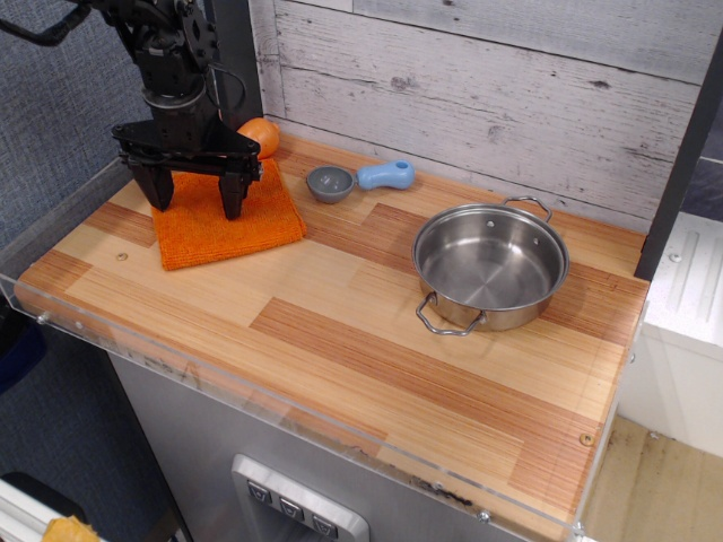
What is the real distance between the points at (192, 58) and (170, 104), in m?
0.04
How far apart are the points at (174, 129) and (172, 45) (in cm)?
6.0
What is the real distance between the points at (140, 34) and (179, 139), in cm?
6.9
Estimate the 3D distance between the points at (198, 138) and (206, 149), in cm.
1.5
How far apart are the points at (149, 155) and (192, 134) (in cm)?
5.3
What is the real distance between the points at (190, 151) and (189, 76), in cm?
6.2
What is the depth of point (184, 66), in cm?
40.1
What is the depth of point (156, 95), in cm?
42.3
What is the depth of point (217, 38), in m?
0.42
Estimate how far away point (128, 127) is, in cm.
47.1
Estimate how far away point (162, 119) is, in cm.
43.8
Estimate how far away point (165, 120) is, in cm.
43.8
